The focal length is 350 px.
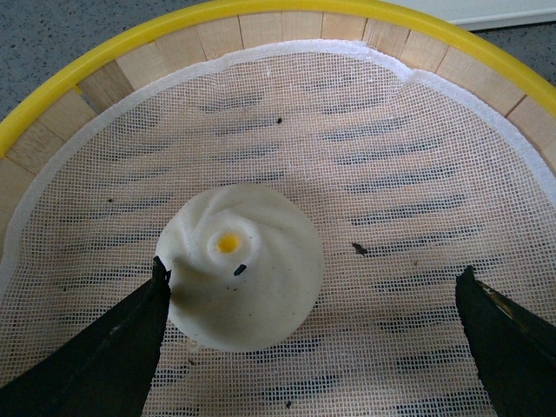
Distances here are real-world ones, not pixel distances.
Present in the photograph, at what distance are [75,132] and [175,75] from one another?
0.156ft

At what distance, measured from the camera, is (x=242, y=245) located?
9.7cm

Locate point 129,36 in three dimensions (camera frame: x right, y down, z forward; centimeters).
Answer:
(-5.7, -6.8, 13.1)

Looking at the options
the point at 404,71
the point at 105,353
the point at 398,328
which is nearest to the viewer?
the point at 105,353

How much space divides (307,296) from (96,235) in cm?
8.9

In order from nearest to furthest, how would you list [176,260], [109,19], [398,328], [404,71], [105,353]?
1. [105,353]
2. [176,260]
3. [398,328]
4. [404,71]
5. [109,19]

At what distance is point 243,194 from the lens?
11.2cm

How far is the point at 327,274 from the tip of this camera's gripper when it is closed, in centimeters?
3.2

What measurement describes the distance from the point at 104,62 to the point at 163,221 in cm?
6.5

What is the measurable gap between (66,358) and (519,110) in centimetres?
15.5

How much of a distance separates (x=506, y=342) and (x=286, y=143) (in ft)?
0.35

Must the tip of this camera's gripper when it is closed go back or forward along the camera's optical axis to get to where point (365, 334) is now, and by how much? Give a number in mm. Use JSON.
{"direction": "forward", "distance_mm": 22}

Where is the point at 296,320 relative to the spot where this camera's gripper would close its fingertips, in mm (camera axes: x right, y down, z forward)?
(-3, 12, 6)

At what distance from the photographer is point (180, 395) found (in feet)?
0.39

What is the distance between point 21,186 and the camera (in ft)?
0.42

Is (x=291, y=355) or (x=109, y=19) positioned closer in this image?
(x=291, y=355)

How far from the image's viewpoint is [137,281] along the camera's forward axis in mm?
134

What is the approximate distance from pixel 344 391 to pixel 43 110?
0.14 meters

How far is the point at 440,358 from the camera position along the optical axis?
119 millimetres

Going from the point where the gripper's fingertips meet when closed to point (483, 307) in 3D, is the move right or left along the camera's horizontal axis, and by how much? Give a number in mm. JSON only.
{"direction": "right", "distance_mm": 42}

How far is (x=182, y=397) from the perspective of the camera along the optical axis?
4.63 inches

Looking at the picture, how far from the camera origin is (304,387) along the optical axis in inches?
4.65

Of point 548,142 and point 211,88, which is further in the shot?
point 211,88

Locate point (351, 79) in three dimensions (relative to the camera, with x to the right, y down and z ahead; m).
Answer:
(0.033, -0.060, 0.154)

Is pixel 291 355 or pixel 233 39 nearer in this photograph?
pixel 291 355

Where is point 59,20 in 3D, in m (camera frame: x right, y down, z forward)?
(-0.142, -0.126, 0.224)

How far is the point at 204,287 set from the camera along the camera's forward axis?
0.10 m
